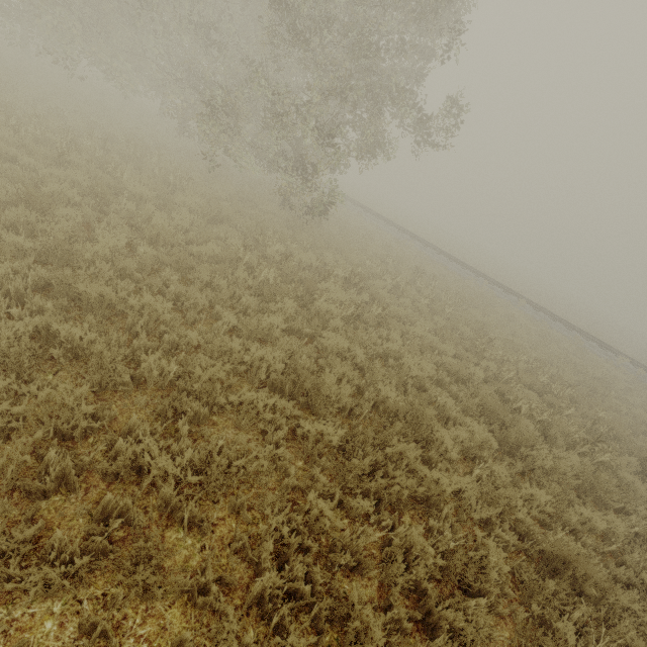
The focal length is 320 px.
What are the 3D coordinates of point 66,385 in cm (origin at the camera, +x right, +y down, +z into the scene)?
(-255, 62, 320)

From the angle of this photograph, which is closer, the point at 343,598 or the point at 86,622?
the point at 86,622

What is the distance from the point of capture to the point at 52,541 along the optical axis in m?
2.48

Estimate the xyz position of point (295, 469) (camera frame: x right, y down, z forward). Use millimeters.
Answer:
(-362, 1903, 4215)

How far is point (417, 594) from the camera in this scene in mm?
3674

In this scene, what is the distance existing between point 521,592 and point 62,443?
592cm

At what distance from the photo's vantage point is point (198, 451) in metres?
3.75

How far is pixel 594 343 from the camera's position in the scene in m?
20.9

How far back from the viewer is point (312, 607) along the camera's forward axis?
3072mm

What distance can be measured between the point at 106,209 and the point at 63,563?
7622 millimetres

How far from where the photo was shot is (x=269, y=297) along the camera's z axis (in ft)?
23.5

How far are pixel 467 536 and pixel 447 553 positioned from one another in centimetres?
75

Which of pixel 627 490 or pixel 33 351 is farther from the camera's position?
pixel 627 490

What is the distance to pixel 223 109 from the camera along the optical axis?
12.1 meters

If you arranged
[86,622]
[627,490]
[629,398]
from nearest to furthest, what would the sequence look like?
[86,622] < [627,490] < [629,398]

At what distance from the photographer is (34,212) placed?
5852mm

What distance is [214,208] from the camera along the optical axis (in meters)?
9.97

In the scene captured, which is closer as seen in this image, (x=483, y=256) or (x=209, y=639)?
(x=209, y=639)

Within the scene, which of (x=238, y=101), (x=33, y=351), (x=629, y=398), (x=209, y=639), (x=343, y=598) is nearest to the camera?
(x=209, y=639)

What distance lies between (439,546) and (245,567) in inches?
95.0

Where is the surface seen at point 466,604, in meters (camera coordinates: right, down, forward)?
(1.58, 3.10, 3.58)

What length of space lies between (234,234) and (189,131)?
9.38m

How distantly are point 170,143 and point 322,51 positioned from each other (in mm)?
9513
